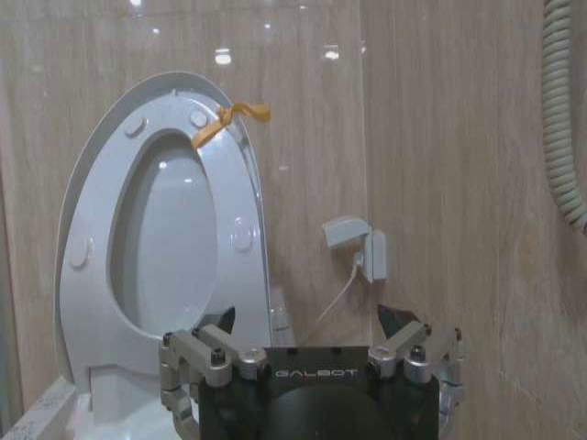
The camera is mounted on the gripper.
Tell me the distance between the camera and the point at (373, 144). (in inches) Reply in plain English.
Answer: That's 32.9 inches.
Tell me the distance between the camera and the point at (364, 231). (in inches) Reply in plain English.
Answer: That's 28.4 inches.
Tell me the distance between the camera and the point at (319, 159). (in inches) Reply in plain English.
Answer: That's 33.3 inches.
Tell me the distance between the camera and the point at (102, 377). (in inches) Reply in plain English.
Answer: That's 21.5 inches.
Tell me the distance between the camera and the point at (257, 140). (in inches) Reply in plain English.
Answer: That's 33.2 inches.
